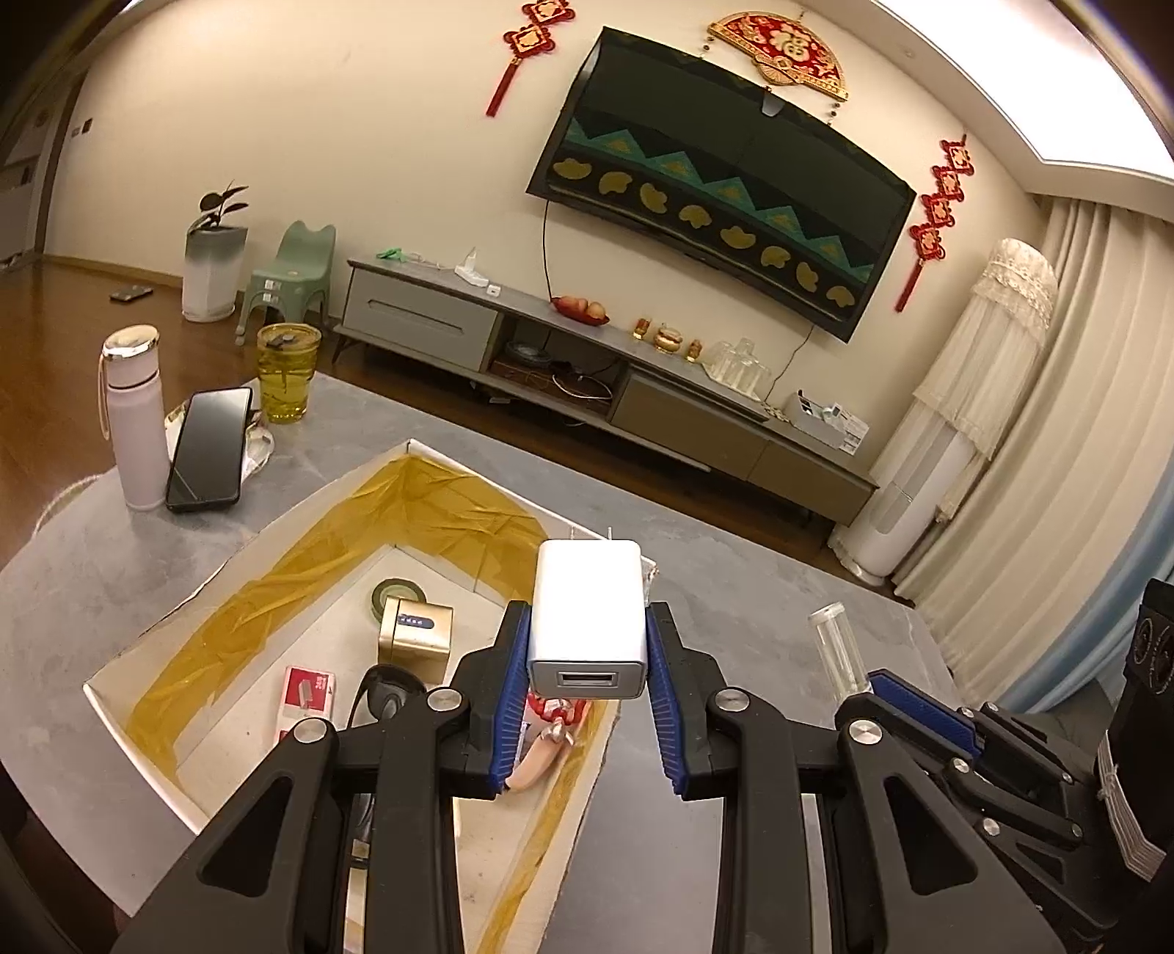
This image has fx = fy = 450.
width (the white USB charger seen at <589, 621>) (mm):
29
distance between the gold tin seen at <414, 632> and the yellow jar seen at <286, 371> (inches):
15.0
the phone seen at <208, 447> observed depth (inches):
13.7
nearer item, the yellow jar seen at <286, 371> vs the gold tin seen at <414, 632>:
gold tin
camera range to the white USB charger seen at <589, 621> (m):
0.110
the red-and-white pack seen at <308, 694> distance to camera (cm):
24.2
